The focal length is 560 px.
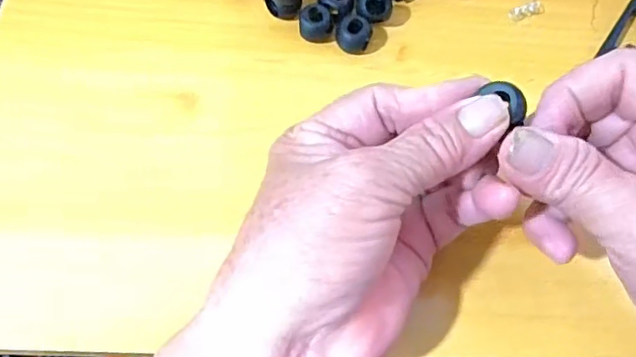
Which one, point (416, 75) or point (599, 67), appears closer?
point (599, 67)

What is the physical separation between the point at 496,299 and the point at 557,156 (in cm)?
7.7

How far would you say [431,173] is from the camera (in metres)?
0.171

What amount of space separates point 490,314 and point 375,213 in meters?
0.092

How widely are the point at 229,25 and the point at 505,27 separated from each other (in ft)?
0.457

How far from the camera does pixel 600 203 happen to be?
0.159m

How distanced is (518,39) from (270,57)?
0.413ft

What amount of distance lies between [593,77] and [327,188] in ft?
0.298

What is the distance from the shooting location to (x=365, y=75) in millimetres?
264

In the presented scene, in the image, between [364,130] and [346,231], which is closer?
[346,231]

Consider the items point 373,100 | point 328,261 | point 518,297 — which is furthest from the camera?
point 518,297

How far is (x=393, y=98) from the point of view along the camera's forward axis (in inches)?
7.73

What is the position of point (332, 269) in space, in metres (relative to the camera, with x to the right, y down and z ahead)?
(0.004, 0.025, 0.156)

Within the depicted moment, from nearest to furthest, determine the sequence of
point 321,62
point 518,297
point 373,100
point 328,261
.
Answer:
1. point 328,261
2. point 373,100
3. point 518,297
4. point 321,62

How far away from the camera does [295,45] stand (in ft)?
0.879

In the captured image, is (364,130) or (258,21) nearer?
(364,130)

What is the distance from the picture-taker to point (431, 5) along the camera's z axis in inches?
11.16

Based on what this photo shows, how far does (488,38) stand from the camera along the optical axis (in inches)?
10.97

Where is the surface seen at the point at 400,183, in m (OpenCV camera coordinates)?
(0.024, 0.001, 0.163)

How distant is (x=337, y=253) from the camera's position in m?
0.157

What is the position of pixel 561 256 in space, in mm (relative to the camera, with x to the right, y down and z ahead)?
(84, 27, 192)

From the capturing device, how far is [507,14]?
284 millimetres

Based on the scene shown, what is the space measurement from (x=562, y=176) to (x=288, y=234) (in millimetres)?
85
